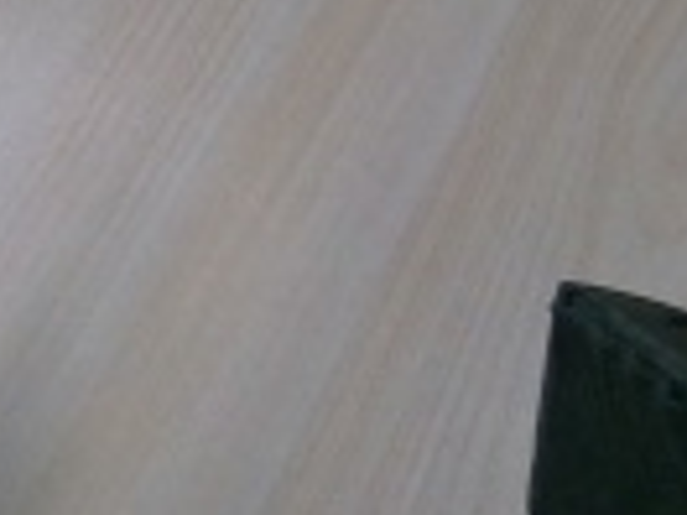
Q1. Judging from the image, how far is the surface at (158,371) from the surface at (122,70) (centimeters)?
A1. 4.8 cm

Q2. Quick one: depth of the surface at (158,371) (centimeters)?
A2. 16.5 cm

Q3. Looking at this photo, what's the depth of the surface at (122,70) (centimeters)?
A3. 17.5 cm

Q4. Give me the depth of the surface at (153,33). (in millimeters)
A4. 178 mm

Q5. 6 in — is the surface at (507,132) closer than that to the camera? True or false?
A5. False

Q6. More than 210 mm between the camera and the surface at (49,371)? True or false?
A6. False

